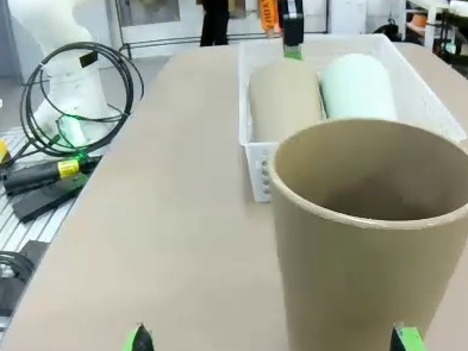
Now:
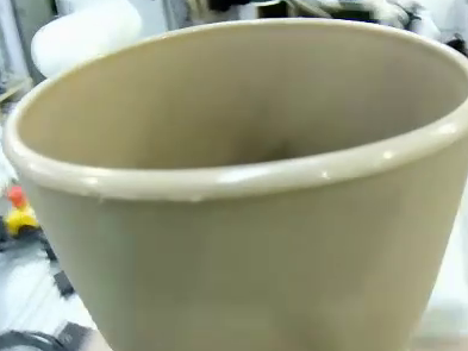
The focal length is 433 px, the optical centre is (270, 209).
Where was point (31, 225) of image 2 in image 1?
out of view
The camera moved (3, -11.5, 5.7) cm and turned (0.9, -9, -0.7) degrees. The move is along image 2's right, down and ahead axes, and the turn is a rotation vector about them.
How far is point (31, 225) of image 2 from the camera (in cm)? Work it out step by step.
Match in image 1: out of view, so can't triangulate
Depth by eye ≈ 76.7 cm
